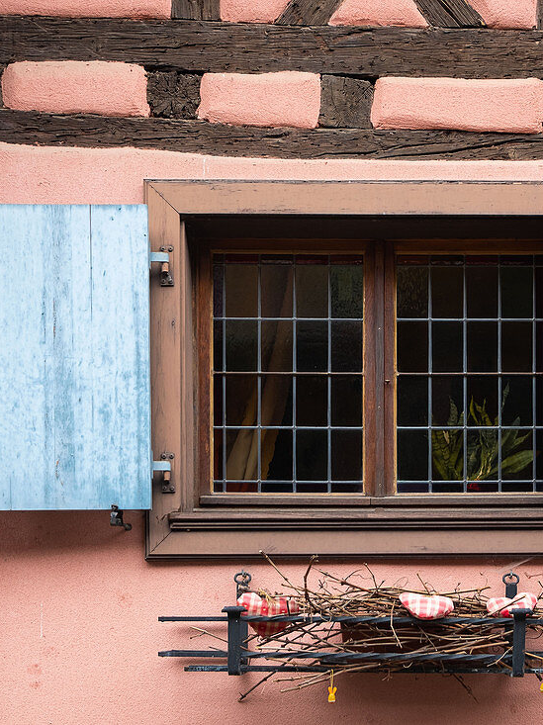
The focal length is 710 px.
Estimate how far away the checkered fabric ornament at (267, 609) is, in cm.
236.1
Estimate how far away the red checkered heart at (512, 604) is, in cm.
228.3
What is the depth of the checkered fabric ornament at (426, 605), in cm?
219.1
